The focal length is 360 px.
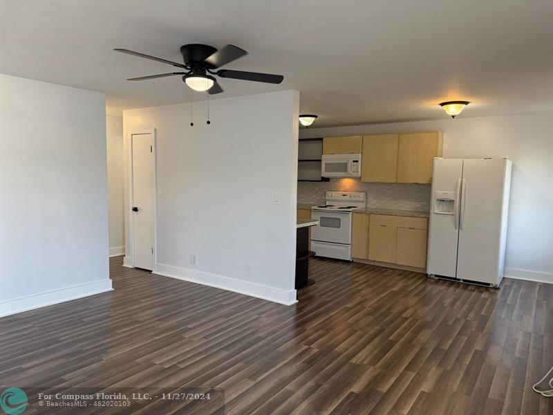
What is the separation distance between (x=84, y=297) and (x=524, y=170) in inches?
256

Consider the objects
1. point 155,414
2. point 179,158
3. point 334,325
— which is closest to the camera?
point 155,414

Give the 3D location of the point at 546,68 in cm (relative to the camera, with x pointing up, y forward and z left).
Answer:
(120, 312, -232)

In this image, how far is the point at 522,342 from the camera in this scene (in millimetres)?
3438

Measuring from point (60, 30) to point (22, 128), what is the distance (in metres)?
1.89

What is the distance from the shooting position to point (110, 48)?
283cm

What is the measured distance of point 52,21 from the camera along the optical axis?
2334 mm

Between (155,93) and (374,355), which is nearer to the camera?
(374,355)

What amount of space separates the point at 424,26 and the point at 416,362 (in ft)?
8.34

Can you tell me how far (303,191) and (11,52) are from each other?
18.6 feet

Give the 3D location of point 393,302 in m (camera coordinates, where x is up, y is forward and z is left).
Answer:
(-1.17, 4.47, -1.44)

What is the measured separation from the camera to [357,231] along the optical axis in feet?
21.5

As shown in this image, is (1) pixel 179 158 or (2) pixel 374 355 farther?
(1) pixel 179 158

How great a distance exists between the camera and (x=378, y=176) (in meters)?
6.49

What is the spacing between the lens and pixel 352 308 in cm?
425

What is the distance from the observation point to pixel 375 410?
237 cm

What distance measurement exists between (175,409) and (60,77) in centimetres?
343

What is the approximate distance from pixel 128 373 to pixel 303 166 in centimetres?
567

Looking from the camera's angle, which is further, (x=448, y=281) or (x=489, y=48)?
(x=448, y=281)

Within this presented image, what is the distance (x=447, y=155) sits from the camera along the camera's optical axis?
20.1 feet

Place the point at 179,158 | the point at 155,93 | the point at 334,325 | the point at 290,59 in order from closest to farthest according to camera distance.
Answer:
1. the point at 290,59
2. the point at 334,325
3. the point at 155,93
4. the point at 179,158

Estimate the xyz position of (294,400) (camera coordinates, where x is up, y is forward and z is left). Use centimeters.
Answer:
(-131, 245, -12)

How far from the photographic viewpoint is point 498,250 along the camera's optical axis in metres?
5.07
